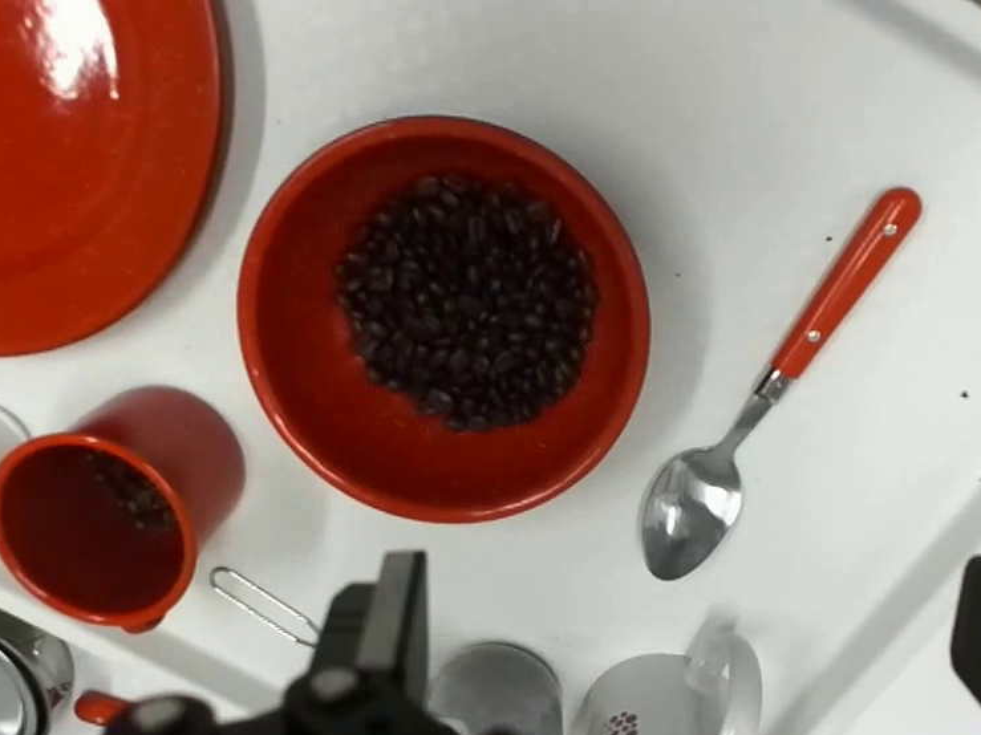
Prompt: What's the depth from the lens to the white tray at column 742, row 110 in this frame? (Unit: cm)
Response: The depth is 39.2cm.

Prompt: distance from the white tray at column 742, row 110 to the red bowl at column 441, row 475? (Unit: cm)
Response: My estimate is 19.7cm.

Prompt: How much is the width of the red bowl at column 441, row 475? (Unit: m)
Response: Something like 0.164m.

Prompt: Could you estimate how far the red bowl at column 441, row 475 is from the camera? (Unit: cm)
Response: That's 43.6cm.

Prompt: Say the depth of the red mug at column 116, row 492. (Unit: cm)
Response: Around 48.3cm.

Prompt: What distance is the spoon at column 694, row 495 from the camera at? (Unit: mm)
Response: Estimated at 460mm.

